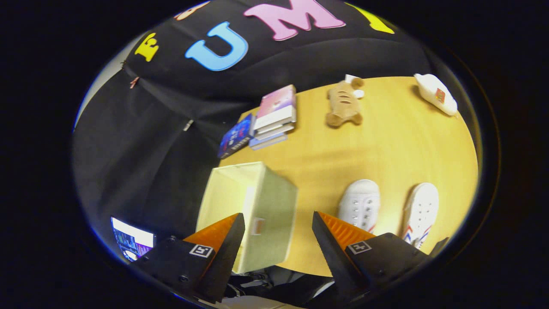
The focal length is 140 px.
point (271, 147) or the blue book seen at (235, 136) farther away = the blue book seen at (235, 136)
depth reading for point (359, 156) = 32.6 centimetres
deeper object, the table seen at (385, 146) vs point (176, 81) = point (176, 81)
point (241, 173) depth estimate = 36.3 centimetres
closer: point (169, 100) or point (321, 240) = point (321, 240)
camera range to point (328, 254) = 7.8 centimetres
